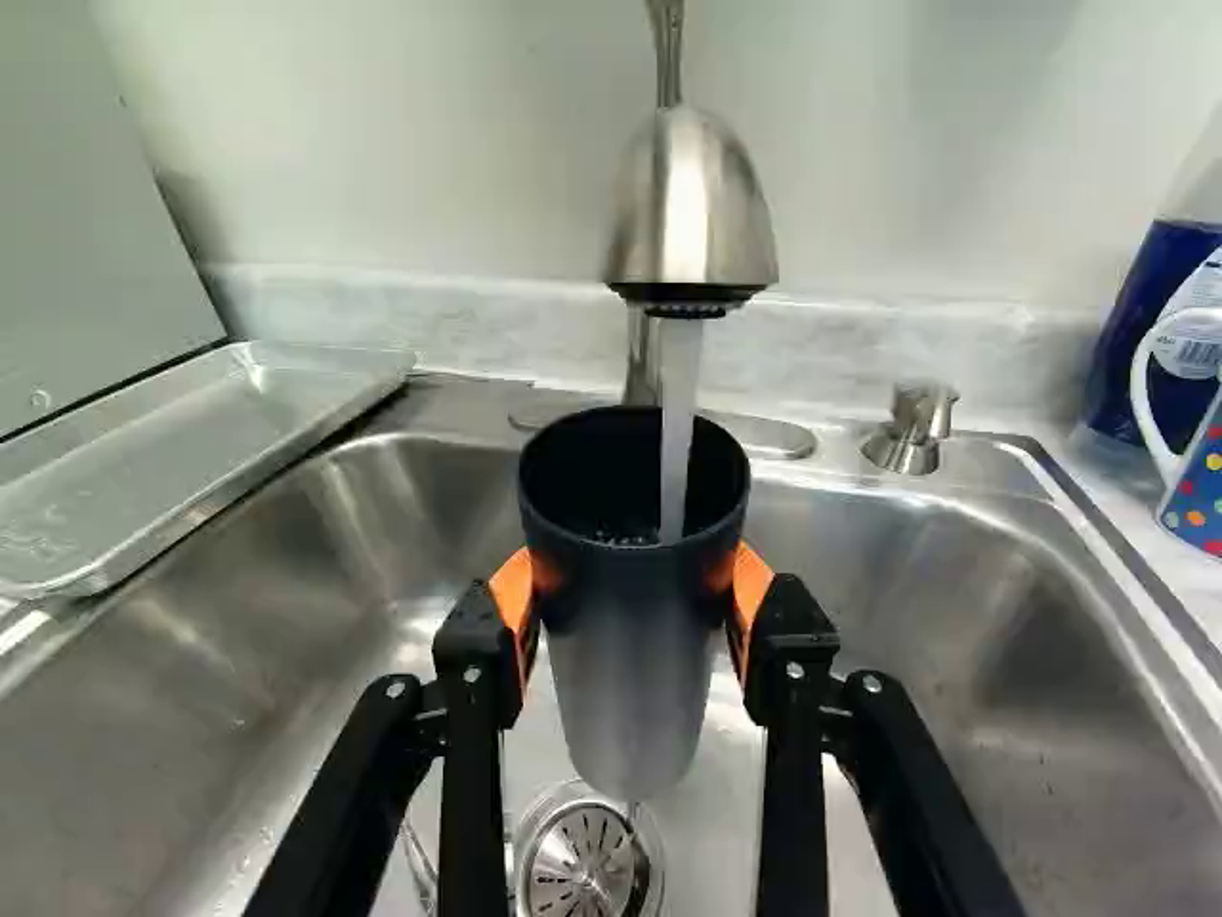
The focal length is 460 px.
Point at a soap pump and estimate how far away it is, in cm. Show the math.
Pixel: (915, 426)
Edge pixels: (894, 471), (927, 381)
Apparent size = √((927 - 894)² + (471 - 381)²) = 96 px
Actual size ≈ 6.7 cm
Depth = focal length × actual size / apparent size = 460 × 6.7 / 96 = 32.1 cm
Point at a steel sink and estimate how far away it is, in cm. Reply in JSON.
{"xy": [955, 633], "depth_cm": 32.9}
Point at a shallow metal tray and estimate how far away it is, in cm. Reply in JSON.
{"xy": [182, 461], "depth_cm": 36.2}
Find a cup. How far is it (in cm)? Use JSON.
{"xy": [629, 690], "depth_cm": 14.3}
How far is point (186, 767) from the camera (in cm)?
28.9
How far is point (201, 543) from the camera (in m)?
0.29
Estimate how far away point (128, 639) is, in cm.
25.9
